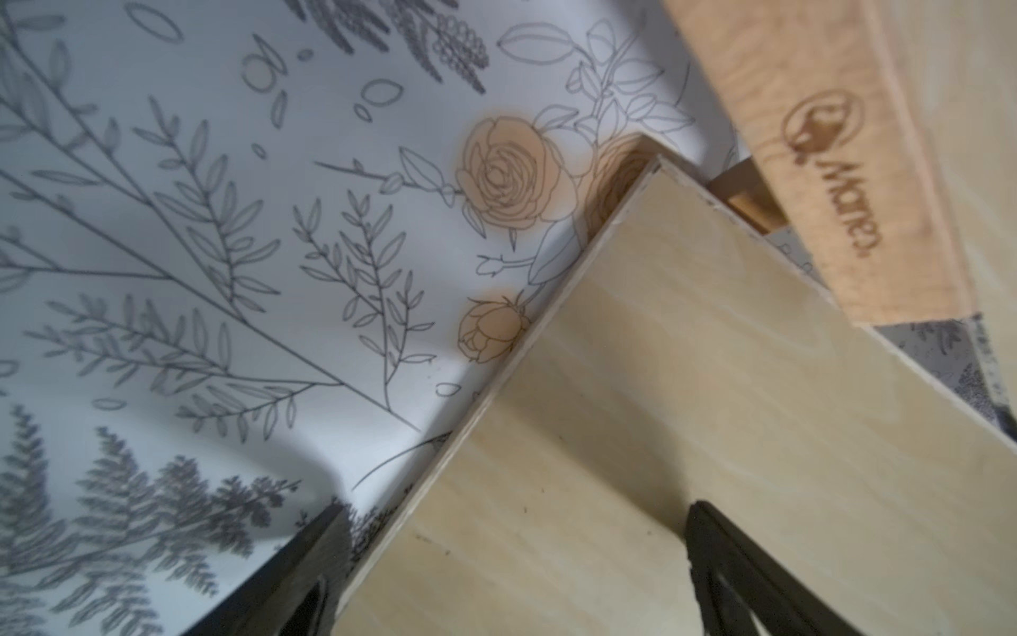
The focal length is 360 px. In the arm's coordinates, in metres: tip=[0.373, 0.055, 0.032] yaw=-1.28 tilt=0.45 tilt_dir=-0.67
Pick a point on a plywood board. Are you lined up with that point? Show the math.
Plywood board: pixel (697, 380)
Spot straight below the gripper: (500, 491)
Gap right in the image ≈ 0.059 m
Gap up in the image ≈ 0.028 m
Image right, in the arm's axes = (cos(yaw), sin(yaw)) = (cos(-1.28), sin(-1.28)) = (0.287, -0.958)
Image up, in the arm's axes = (-sin(yaw), cos(yaw)) = (0.958, 0.287)
Move = gap right × image right + gap up × image up = 0.059 × (0.287, -0.958) + 0.028 × (0.958, 0.287) = (0.044, -0.048) m
Target = tip + move = (0.373, 0.055) + (0.044, -0.048) = (0.417, 0.007) m
Distance to move = √(0.044² + (-0.048)²) = 0.065 m
Lined up (within 0.02 m)? 0.065 ≥ 0.02, so no
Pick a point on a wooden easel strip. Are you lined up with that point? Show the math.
Wooden easel strip: pixel (800, 60)
Spot straight below the gripper: (500, 491)
Gap right in the image ≈ 0.032 m
Gap up in the image ≈ 0.094 m
Image right, in the arm's axes = (cos(yaw), sin(yaw)) = (cos(-1.28), sin(-1.28)) = (0.287, -0.958)
Image up, in the arm's axes = (-sin(yaw), cos(yaw)) = (0.958, 0.287)
Move = gap right × image right + gap up × image up = 0.032 × (0.287, -0.958) + 0.094 × (0.958, 0.287) = (0.099, -0.004) m
Target = tip + move = (0.373, 0.055) + (0.099, -0.004) = (0.472, 0.051) m
Distance to move = √(0.099² + (-0.004)²) = 0.099 m
Lined up (within 0.02 m)? 0.099 ≥ 0.02, so no
